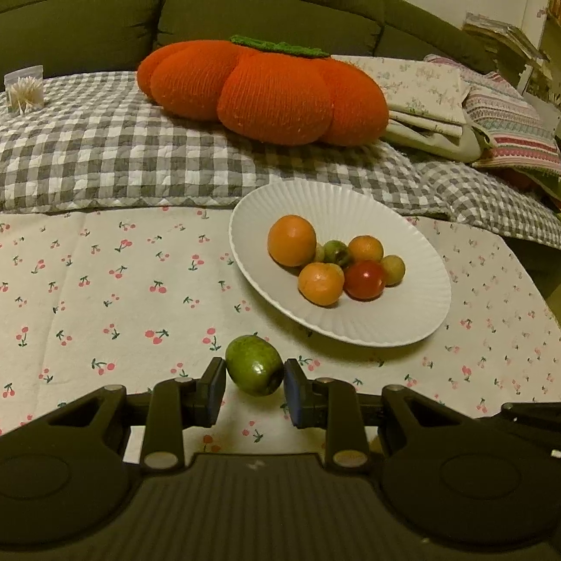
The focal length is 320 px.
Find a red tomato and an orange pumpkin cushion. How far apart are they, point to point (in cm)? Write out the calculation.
Red tomato: at (364, 280), depth ≈ 26.0 cm
Orange pumpkin cushion: at (264, 92), depth ≈ 28.5 cm
Difference in the image plane ≈ 21.0 cm
Depth difference = 28.5 - 26.0 = 2.5 cm
Distance = √(difference in the image plane² + depth difference²) = √(21.0² + 2.5²) = 21.1 cm
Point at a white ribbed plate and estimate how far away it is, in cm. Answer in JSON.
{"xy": [410, 276], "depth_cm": 28.6}
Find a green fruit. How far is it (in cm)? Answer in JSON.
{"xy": [254, 365], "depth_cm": 14.2}
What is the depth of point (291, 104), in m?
0.294
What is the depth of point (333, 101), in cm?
31.4
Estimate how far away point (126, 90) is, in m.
0.451
